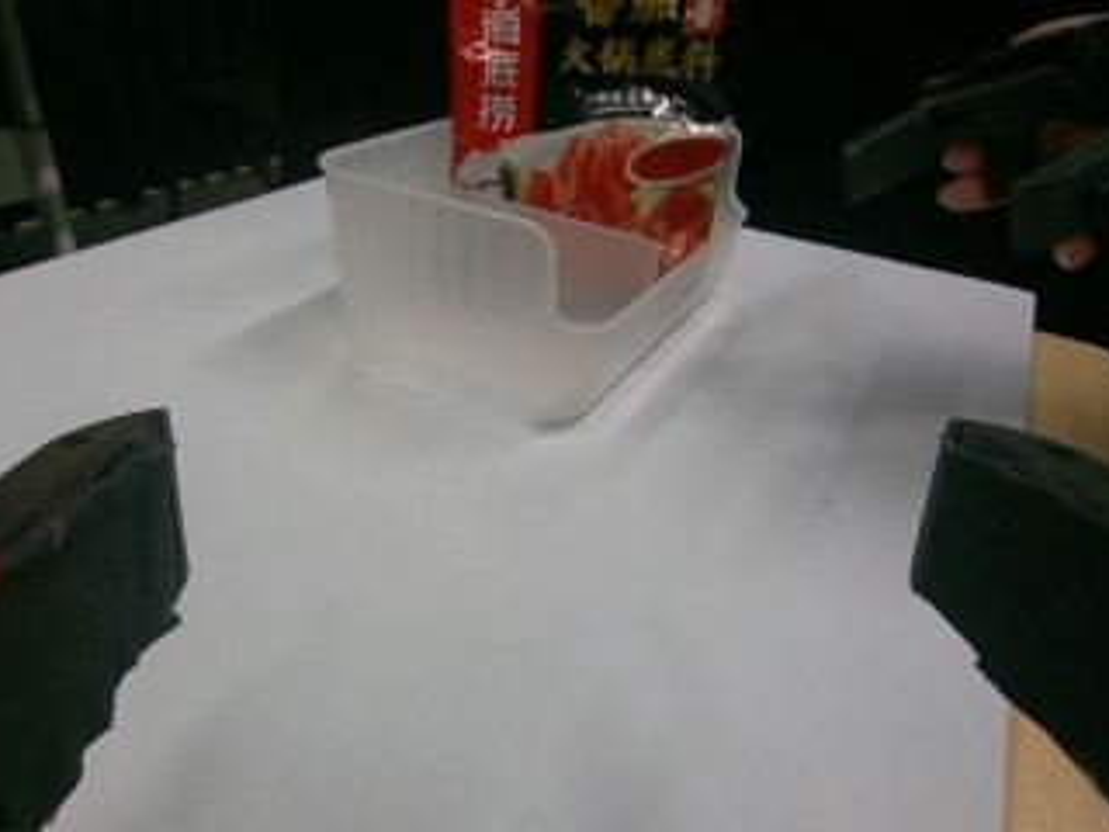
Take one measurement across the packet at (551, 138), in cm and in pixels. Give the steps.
Actual size ≈ 13.6 cm
Edge pixels: (455, 138), (726, 138)
Size in pixels = 726 − 455 = 271 px
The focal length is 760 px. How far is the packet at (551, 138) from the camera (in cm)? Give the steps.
Depth = focal length × actual size / size in pixels = 760 × 13.6 / 271 = 38.1 cm
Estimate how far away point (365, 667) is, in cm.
22.0
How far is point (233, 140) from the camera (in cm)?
263.2
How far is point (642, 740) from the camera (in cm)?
20.5
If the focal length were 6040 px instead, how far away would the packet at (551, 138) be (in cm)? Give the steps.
Depth = focal length × actual size / size in pixels = 6040 × 13.6 / 271 = 303.1 cm
